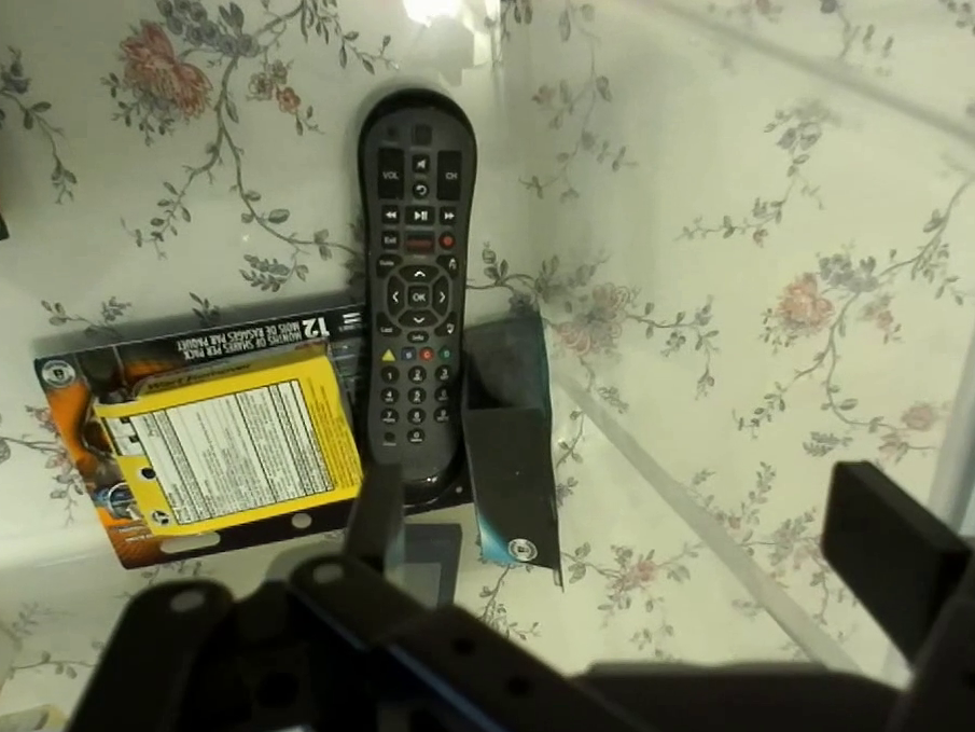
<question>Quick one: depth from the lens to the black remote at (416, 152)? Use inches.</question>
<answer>13.4 in.</answer>
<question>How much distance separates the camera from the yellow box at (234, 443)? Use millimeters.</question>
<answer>377 mm.</answer>
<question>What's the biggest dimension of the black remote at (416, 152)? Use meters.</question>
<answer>0.193 m.</answer>
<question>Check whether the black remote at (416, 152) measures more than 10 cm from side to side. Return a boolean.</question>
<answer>False</answer>
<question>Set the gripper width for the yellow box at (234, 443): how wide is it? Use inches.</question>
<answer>4.3 in.</answer>
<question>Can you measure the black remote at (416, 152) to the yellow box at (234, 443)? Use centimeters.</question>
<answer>16.0 cm.</answer>
